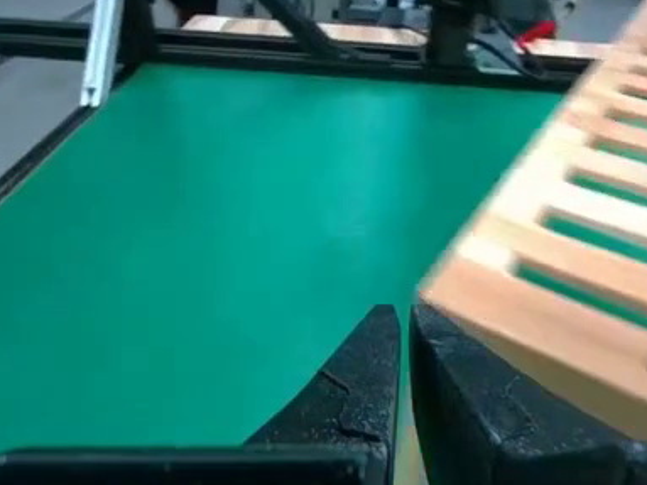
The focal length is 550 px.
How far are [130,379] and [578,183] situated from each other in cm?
25.9

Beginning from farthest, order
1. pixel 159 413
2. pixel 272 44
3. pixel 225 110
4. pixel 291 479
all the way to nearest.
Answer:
pixel 272 44 → pixel 225 110 → pixel 159 413 → pixel 291 479

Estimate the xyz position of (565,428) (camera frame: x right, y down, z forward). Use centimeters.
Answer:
(2.7, 2.1, 5.9)

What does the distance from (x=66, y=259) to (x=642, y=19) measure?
0.403 meters

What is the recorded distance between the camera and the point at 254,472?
35 mm

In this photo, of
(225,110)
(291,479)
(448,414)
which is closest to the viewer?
(291,479)

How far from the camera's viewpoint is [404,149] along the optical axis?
0.520 metres

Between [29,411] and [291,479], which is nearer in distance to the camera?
[291,479]

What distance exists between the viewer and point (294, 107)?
59.5 cm

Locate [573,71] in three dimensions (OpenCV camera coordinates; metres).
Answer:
(0.303, -0.207, 0.645)

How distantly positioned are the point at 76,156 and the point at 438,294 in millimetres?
473

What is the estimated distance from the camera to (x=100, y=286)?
1.253ft

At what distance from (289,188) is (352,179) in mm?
55

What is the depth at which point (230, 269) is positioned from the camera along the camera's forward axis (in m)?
0.392

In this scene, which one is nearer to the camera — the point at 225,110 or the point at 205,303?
the point at 205,303

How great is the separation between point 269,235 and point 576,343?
12.72 inches

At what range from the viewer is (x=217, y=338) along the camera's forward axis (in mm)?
342

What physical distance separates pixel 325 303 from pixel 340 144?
214 millimetres

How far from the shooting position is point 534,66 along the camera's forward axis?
0.638 metres

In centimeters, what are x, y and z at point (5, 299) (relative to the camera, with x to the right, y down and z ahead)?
(-20.7, 3.8, 37.3)

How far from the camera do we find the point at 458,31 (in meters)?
0.602

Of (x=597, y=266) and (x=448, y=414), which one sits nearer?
(x=448, y=414)

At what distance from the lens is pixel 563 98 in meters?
0.606
